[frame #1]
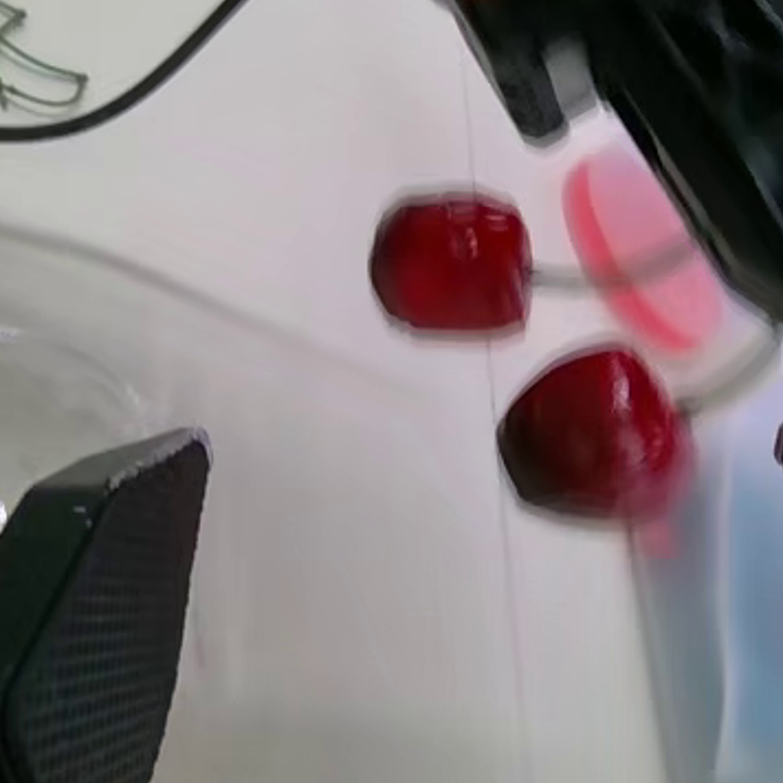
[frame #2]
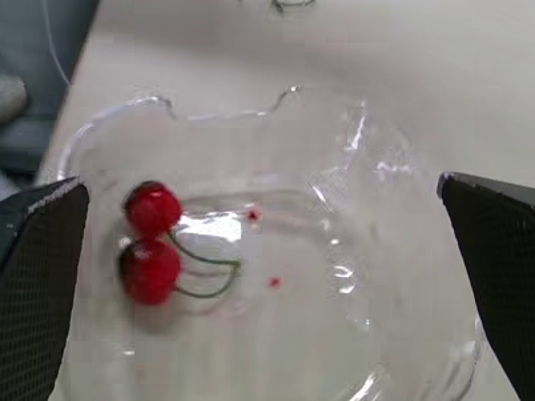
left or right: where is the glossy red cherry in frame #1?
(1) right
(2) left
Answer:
(1) right
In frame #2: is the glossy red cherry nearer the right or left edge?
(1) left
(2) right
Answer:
(1) left
